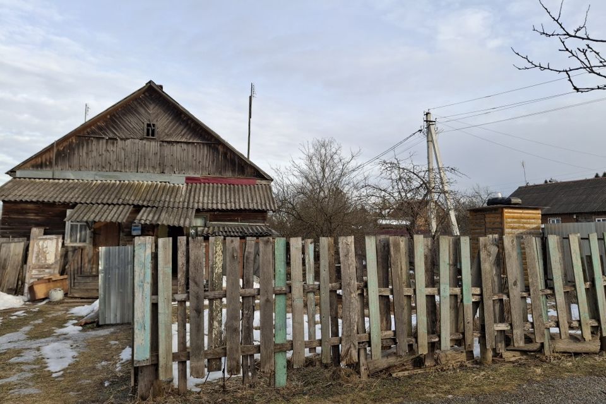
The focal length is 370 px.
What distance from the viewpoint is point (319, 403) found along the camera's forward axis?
352 cm

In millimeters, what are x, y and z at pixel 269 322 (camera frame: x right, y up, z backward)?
(-359, -1280, -3887)

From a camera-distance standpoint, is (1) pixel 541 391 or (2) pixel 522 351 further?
(2) pixel 522 351

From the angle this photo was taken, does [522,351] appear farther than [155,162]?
No

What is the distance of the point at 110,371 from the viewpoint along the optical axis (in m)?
4.79

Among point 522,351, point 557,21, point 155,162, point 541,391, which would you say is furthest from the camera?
point 155,162

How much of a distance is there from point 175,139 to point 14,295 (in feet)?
25.8

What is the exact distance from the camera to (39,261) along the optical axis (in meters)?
12.0

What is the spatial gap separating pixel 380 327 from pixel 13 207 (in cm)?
1493

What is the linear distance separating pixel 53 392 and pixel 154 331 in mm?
1666

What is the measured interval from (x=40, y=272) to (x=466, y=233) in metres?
22.8

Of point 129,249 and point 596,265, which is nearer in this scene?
point 596,265

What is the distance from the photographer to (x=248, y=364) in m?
3.92

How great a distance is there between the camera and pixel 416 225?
11484 millimetres

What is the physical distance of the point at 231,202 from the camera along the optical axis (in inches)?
574

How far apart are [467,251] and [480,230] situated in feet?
33.3

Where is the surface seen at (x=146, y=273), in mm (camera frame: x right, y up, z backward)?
(-1559, -706, -3631)

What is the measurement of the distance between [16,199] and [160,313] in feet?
42.1

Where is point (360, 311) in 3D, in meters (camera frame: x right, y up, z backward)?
(0.66, -1.26, -4.20)

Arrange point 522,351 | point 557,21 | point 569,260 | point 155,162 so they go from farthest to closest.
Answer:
point 155,162 > point 569,260 > point 522,351 > point 557,21

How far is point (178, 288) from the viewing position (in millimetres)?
3691

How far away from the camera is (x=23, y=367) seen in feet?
16.8

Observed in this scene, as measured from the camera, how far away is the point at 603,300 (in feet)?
16.6
